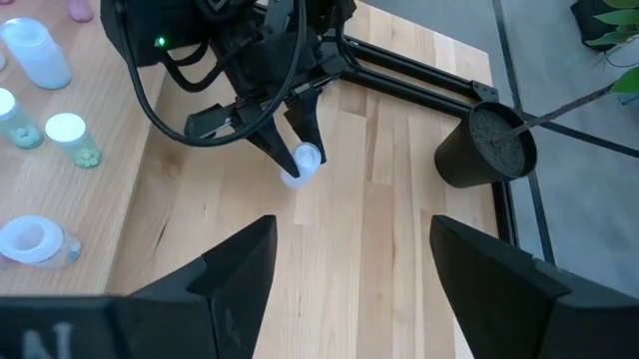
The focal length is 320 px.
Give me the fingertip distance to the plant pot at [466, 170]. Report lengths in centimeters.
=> 41.2 cm.
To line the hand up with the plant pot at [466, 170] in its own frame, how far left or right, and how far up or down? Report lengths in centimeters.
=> 20.0 cm to the right; 9.6 cm down.
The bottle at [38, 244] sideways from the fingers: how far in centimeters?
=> 21.5 cm to the left.
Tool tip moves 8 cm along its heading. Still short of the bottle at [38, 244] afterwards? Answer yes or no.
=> Yes.
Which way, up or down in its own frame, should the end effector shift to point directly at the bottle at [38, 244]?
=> Down.
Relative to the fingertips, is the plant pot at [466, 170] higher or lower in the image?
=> Higher.
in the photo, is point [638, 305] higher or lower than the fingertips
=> Lower.
